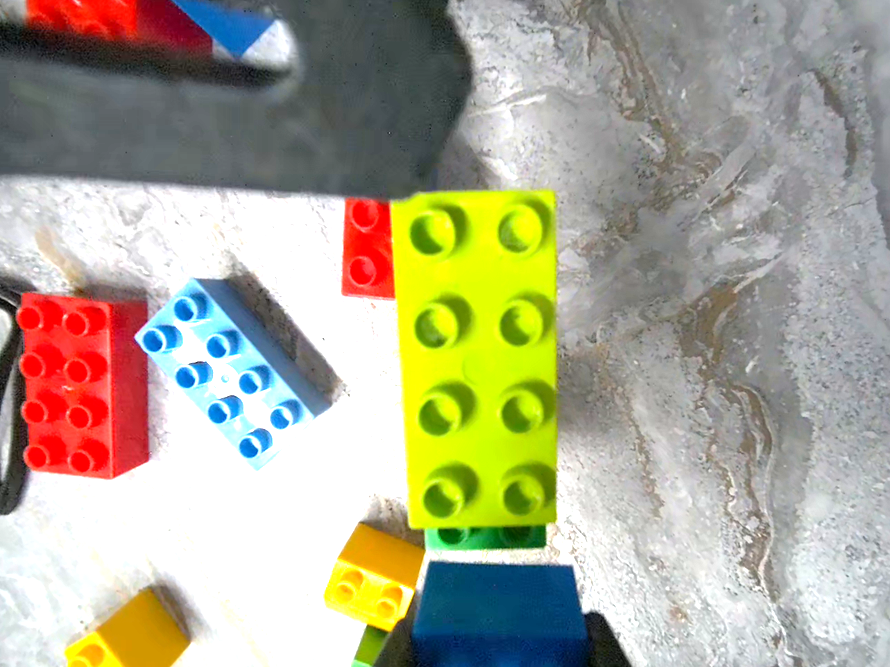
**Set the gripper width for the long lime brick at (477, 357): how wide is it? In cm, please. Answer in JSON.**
{"value_cm": 3.2}

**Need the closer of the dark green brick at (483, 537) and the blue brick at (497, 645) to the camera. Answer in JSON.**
{"value": "blue brick"}

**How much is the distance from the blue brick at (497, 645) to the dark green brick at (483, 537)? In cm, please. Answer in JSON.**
{"value_cm": 2.9}

